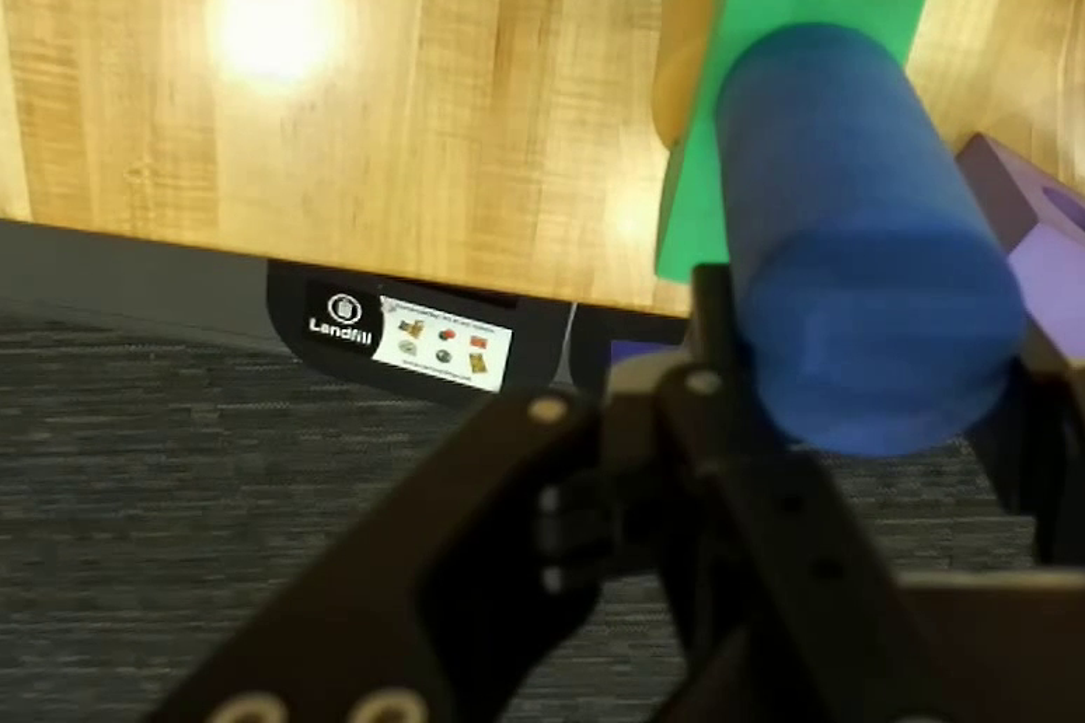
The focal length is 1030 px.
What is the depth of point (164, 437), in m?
1.75
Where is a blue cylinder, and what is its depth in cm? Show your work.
Pixel: (882, 318)
Edges: (732, 274), (974, 203)
Span in pixels = √((974 − 732)² + (274 − 203)²) = 252 px
Real span ≈ 3.6 cm
Distance from the camera = focal length × real span ÷ span in pixels = 1030 × 3.6 ÷ 252 = 14.7 cm
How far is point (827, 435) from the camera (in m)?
0.14
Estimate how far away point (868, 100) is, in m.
0.17
